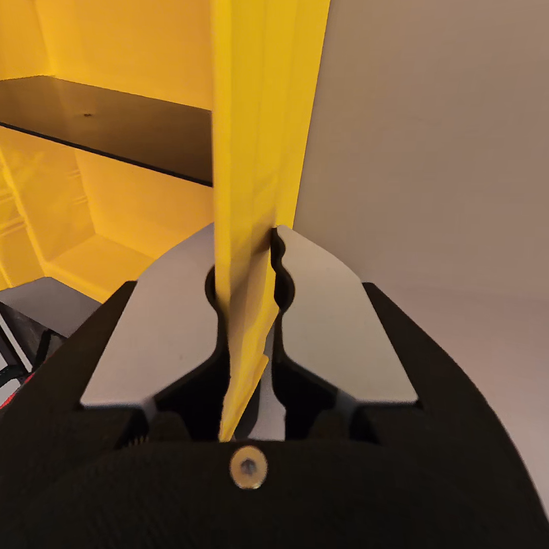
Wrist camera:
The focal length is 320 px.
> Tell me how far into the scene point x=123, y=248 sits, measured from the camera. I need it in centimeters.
approx. 24.9 centimeters
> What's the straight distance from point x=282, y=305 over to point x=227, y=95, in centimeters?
approx. 6.3 centimeters
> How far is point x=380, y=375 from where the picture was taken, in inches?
approx. 2.8 inches
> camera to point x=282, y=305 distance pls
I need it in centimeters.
approx. 10.5 centimeters
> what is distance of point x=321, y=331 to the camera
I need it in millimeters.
approx. 81 millimeters
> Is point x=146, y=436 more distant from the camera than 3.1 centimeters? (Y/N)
Y
